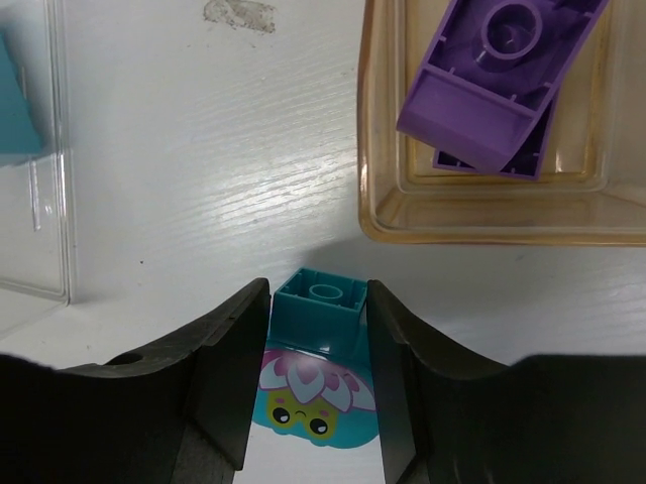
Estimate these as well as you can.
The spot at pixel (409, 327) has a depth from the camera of 0.097 m.
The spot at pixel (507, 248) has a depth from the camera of 0.148 m.
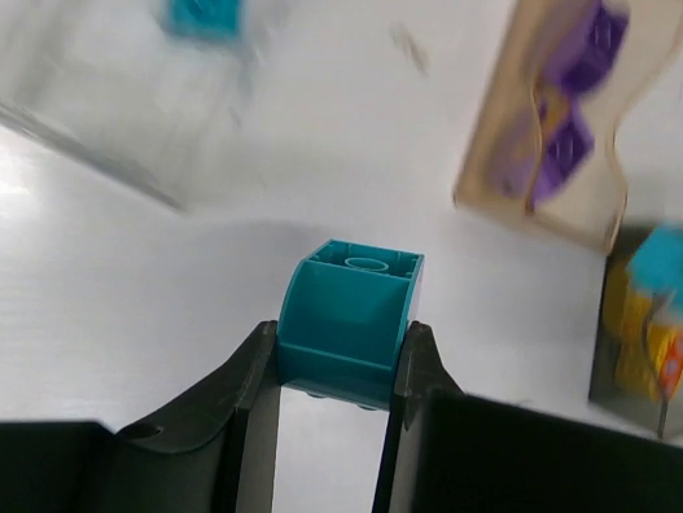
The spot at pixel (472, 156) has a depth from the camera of 0.329 m.
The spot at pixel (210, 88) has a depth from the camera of 0.252 m.
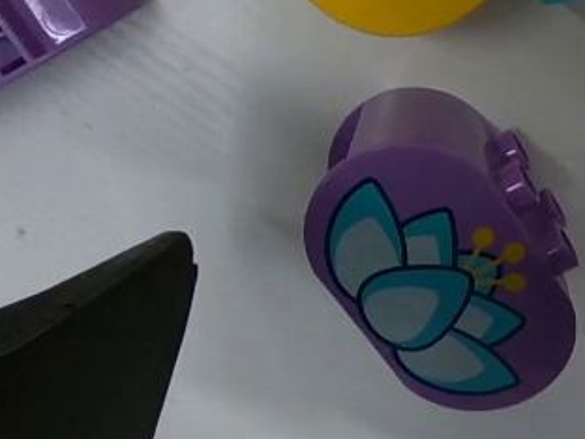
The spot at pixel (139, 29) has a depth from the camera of 0.158 m.
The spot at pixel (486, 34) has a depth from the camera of 0.143 m.
